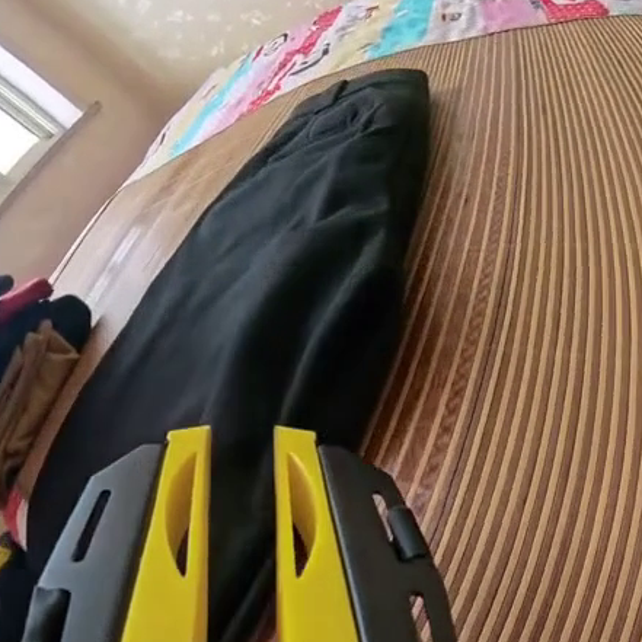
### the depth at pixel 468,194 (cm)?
30.7 cm

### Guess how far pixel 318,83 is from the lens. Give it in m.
0.685 m

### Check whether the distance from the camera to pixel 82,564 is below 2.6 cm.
no

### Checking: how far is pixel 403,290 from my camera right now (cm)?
25.4 cm

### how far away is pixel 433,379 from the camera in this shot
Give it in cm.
22.1 cm

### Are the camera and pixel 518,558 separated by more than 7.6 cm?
yes

